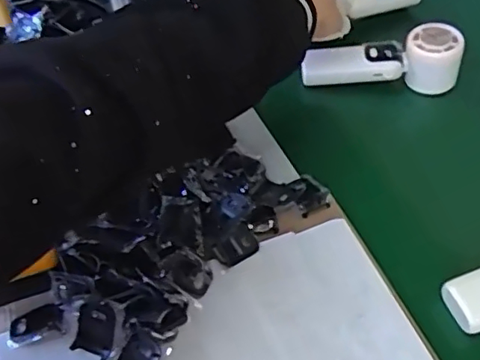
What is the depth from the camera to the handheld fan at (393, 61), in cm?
62.9
